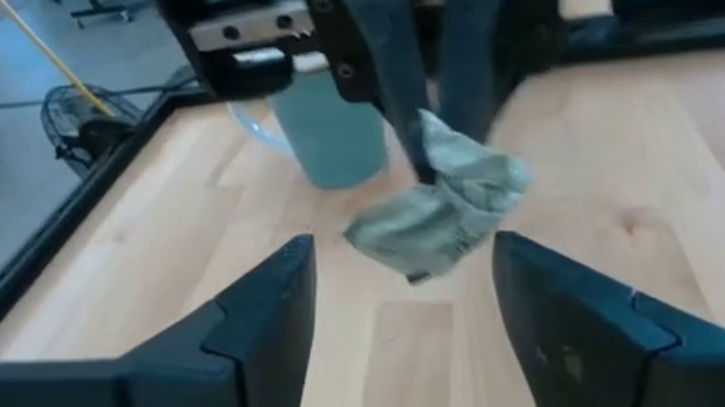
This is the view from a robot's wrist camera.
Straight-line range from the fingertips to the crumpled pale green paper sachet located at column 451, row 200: 0.017 meters.
